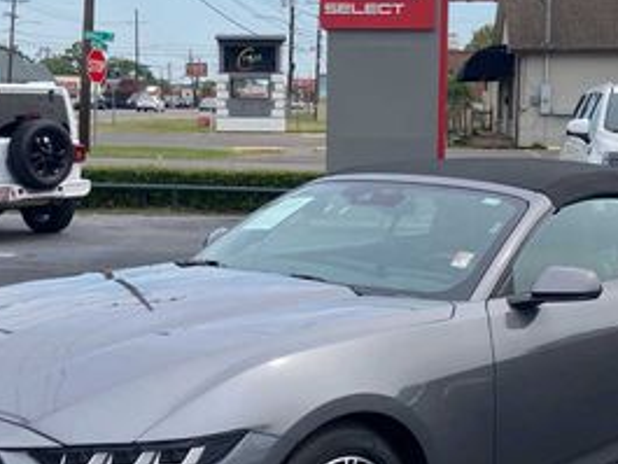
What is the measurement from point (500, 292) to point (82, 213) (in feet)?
46.2

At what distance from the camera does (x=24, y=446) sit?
3.18 meters

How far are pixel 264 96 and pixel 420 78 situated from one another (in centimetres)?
4132

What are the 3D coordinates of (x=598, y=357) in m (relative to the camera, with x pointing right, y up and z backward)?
(1.05, -0.46, -4.36)

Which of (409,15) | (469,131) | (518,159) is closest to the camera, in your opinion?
(518,159)

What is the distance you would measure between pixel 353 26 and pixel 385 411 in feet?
41.0

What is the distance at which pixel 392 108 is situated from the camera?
15.8 metres

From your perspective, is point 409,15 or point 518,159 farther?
point 409,15

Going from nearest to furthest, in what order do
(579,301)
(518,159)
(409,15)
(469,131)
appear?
(579,301), (518,159), (409,15), (469,131)

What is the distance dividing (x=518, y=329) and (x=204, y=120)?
189 ft

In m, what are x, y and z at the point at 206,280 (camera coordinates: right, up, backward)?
(-0.38, -0.18, -4.46)

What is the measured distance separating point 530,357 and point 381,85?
39.4 ft

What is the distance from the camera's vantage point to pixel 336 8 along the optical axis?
15.6m

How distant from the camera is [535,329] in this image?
4.14 metres

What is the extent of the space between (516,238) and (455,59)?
188 feet

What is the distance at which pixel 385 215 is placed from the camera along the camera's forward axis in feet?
15.6

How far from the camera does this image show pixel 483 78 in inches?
1766

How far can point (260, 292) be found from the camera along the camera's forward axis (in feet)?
13.7

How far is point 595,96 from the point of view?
44.3 ft

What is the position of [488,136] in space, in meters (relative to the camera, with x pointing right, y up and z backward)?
(6.92, 3.68, -46.27)

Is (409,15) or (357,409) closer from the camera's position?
(357,409)

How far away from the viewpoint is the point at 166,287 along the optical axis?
4.35 meters
